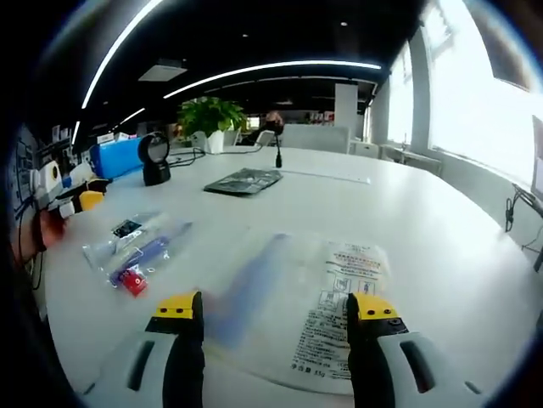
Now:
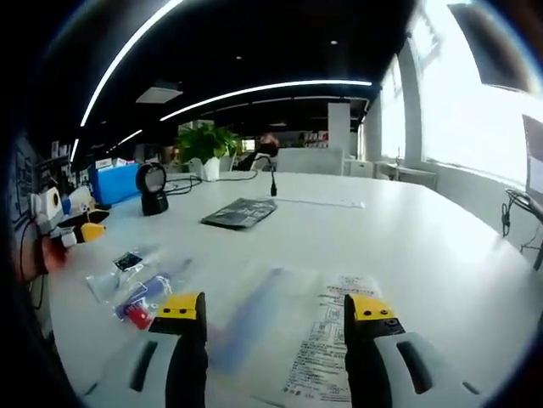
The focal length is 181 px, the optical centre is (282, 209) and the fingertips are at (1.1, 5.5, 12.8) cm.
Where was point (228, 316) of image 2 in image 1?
[228, 283]
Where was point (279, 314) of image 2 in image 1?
[283, 280]
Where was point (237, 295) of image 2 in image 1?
[238, 260]
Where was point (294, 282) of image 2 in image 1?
[299, 248]
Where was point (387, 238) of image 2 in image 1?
[391, 214]
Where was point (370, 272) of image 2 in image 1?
[376, 243]
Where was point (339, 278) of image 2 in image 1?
[346, 245]
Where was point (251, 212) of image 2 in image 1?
[255, 181]
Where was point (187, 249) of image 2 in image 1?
[189, 215]
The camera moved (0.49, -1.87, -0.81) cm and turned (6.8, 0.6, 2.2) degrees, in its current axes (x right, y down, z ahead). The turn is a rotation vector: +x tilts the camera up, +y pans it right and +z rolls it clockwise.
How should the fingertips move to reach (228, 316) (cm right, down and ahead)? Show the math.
In image 1: (228, 283)
Lens distortion: too large to triangulate
Estimated depth ≈ 13.6 cm
Right of the camera ≈ -4.8 cm
Down from the camera ≈ 9.6 cm
Offset = (right, down, depth) − fingertips = (-4.8, 9.6, 13.6) − (1.1, 5.5, 12.8) = (-5.9, 4.1, 0.8) cm
If I closed now, would that point be between the fingertips? no
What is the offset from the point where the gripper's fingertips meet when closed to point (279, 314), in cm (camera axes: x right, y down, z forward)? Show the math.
In image 1: (283, 280)
Lens distortion: too large to triangulate
Estimated depth ≈ 14.2 cm
Right of the camera ≈ -0.3 cm
Down from the camera ≈ 9.3 cm
Offset = (right, down, depth) − fingertips = (-0.3, 9.3, 14.2) − (1.1, 5.5, 12.8) = (-1.4, 3.8, 1.4) cm
If I closed now, would that point be between the fingertips? no
